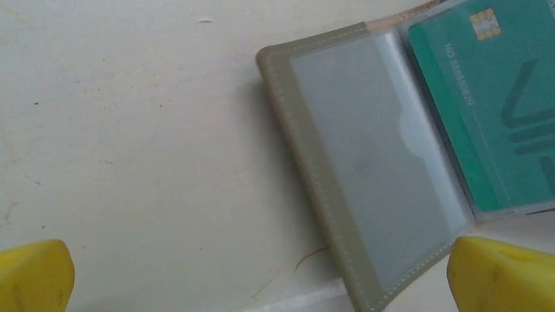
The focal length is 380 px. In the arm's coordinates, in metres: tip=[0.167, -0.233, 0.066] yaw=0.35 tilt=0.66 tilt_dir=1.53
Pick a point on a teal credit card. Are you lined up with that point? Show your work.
Teal credit card: at (488, 52)
Going straight down, the gripper lands at: (220, 229)
Offset right in the image ≈ 0.100 m
Offset up in the image ≈ 0.067 m
Image right, in the arm's axes = (cos(yaw), sin(yaw)) = (cos(0.35), sin(0.35)) = (0.939, 0.343)
Image up, in the arm's axes = (-sin(yaw), cos(yaw)) = (-0.343, 0.939)
Move = offset right × image right + offset up × image up = 0.100 × (0.939, 0.343) + 0.067 × (-0.343, 0.939) = (0.071, 0.097) m
Goal = tip + move = (0.167, -0.233) + (0.071, 0.097) = (0.238, -0.136) m
Length of the move = √(0.071² + 0.097²) = 0.120 m
Lined up (within 0.02 m)? 0.120 ≥ 0.02, so no
